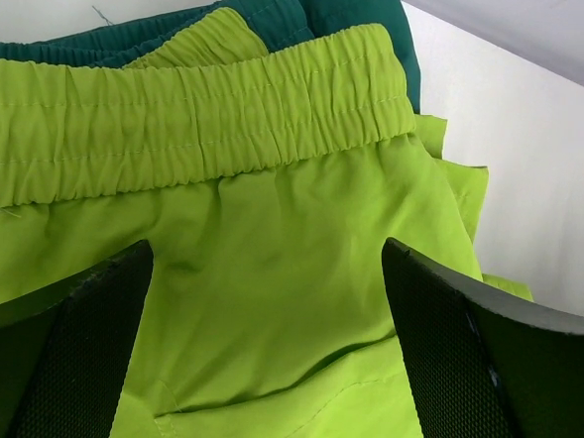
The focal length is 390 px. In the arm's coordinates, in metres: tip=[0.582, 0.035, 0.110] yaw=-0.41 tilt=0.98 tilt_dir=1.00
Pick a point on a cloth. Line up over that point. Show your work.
Cloth: at (268, 180)
Where the gripper would land: (254, 242)
Offset right in the image ≈ 0.005 m
Offset up in the image ≈ 0.025 m
Image right, in the arm's axes = (cos(yaw), sin(yaw)) = (cos(-0.41), sin(-0.41)) = (0.917, -0.399)
Image up, in the arm's axes = (-sin(yaw), cos(yaw)) = (0.399, 0.917)
Move = offset right * image right + offset up * image up = 0.005 * (0.917, -0.399) + 0.025 * (0.399, 0.917) = (0.015, 0.021) m
Goal = tip + move = (0.582, 0.035) + (0.015, 0.021) = (0.597, 0.056) m
Distance to move = sqrt(0.015^2 + 0.021^2) = 0.026 m
Lined up before the move (within 0.02 m)? 0.026 >= 0.02, so no
